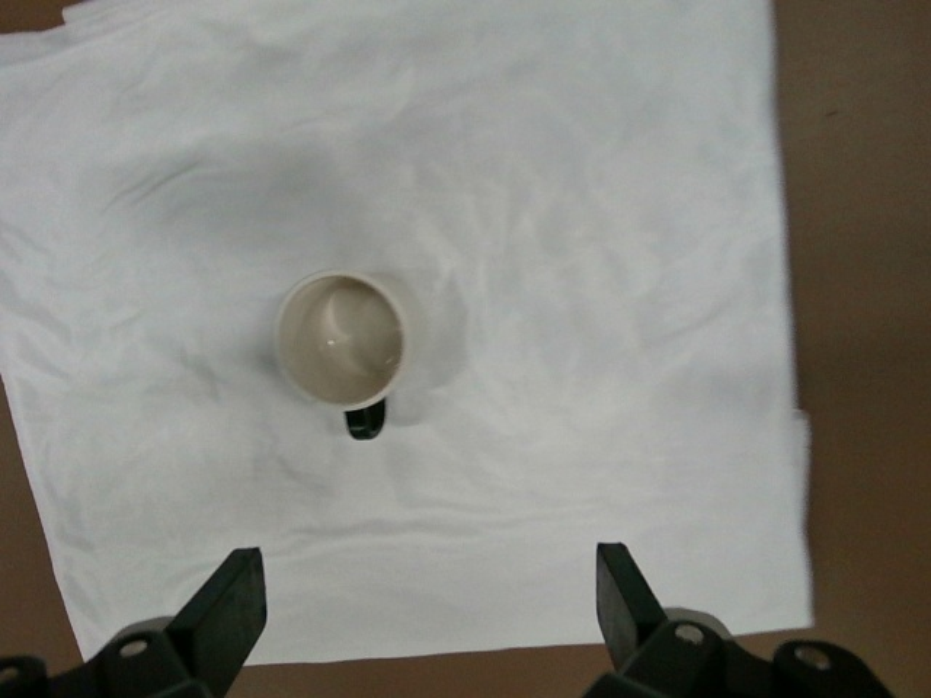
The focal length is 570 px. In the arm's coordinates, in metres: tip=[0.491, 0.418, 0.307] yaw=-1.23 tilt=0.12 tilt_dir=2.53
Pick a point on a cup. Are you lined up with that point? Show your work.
Cup: at (344, 327)
Spot straight below the gripper: (488, 358)
Error right in the image ≈ -0.117 m
Error up in the image ≈ 0.024 m
Image right, in the arm's axes = (cos(yaw), sin(yaw)) = (cos(-1.23), sin(-1.23)) = (0.334, -0.942)
Image up, in the arm's axes = (-sin(yaw), cos(yaw)) = (0.942, 0.334)
Move = error right × image right + error up × image up = -0.117 × (0.334, -0.942) + 0.024 × (0.942, 0.334) = (-0.016, 0.118) m
New position = tip + move = (0.491, 0.418) + (-0.016, 0.118) = (0.475, 0.536) m
Distance to move = √((-0.016)² + 0.118²) = 0.119 m
Lined up (within 0.02 m)? 0.119 ≥ 0.02, so no
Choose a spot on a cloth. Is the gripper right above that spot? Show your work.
Cloth: at (557, 167)
Spot straight below the gripper: (488, 358)
Error right in the image ≈ 0.052 m
Error up in the image ≈ 0.145 m
Image right, in the arm's axes = (cos(yaw), sin(yaw)) = (cos(-1.23), sin(-1.23)) = (0.334, -0.942)
Image up, in the arm's axes = (-sin(yaw), cos(yaw)) = (0.942, 0.334)
Move = error right × image right + error up × image up = 0.052 × (0.334, -0.942) + 0.145 × (0.942, 0.334) = (0.154, -0.001) m
New position = tip + move = (0.491, 0.418) + (0.154, -0.001) = (0.645, 0.417) m
Distance to move = √(0.154² + (-0.001)²) = 0.154 m
Lined up (within 0.02 m)? 0.154 ≥ 0.02, so no
